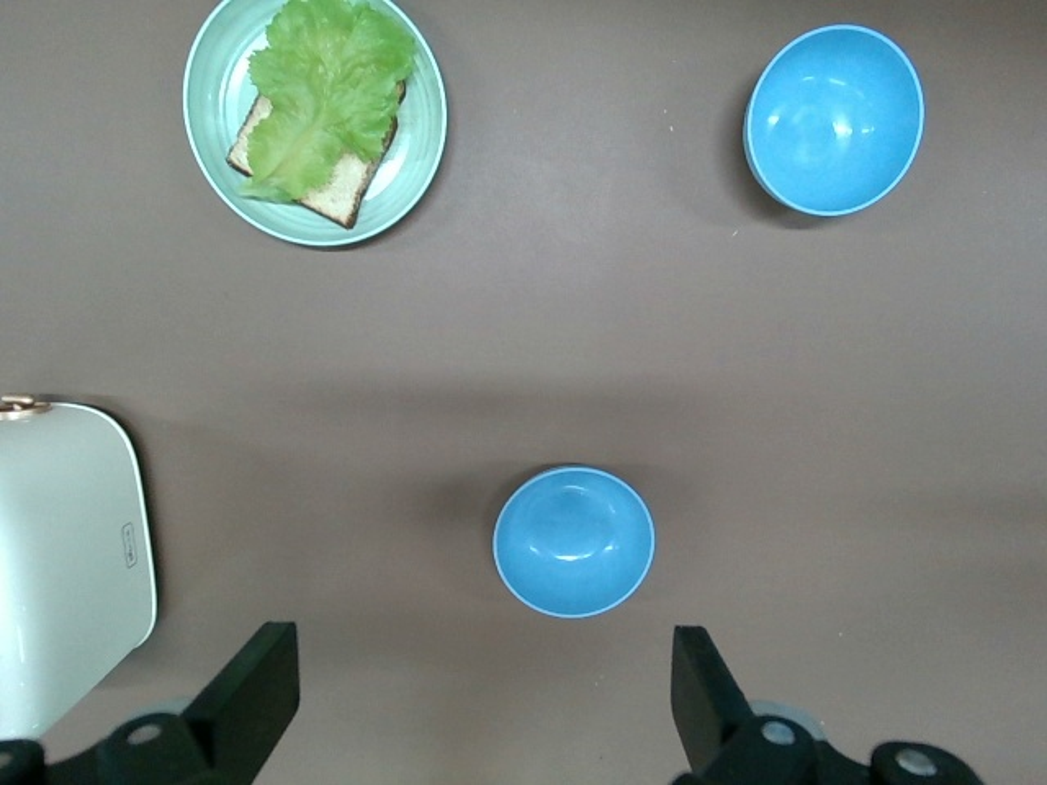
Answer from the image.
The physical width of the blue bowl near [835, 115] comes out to 13 centimeters.
